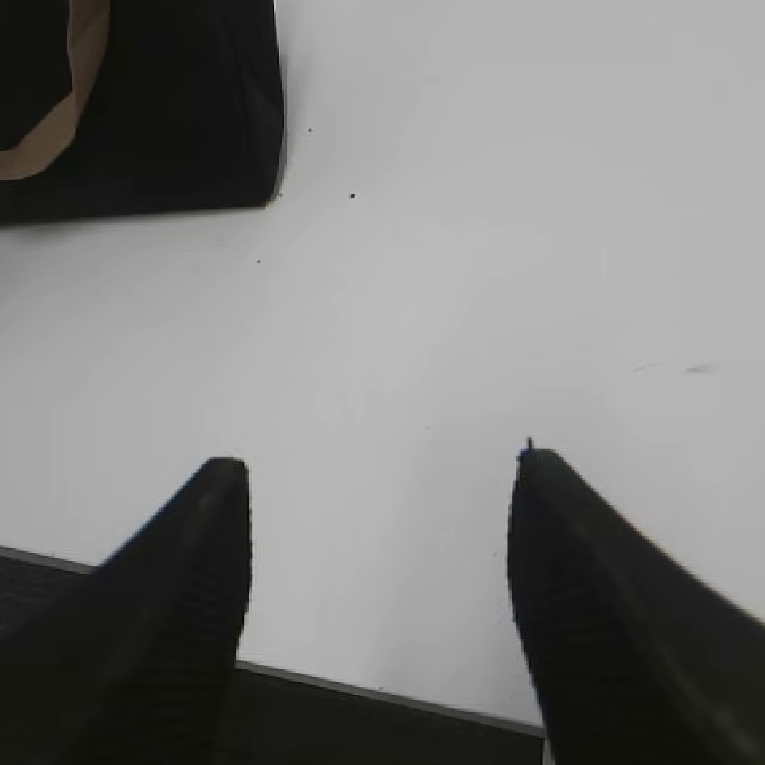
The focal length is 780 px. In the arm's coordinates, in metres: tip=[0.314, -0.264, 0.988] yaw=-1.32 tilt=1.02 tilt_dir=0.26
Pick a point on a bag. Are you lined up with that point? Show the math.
Bag: pixel (62, 107)
Where the gripper would land if lowered straight down: (384, 744)
Error right in the picture ≈ -0.164 m
Error up in the picture ≈ 0.296 m
Picture right, in the arm's axes = (cos(yaw), sin(yaw)) = (cos(-1.32), sin(-1.32)) = (0.248, -0.969)
Picture up, in the arm's axes = (-sin(yaw), cos(yaw)) = (0.969, 0.248)
Move = error right * picture right + error up * picture up = -0.164 * (0.248, -0.969) + 0.296 * (0.969, 0.248) = (0.246, 0.232) m
Goal = tip + move = (0.314, -0.264) + (0.246, 0.232) = (0.560, -0.032) m
Length of the move = sqrt(0.246^2 + 0.232^2) = 0.338 m
Lined up (within 0.02 m)? 0.338 >= 0.02, so no
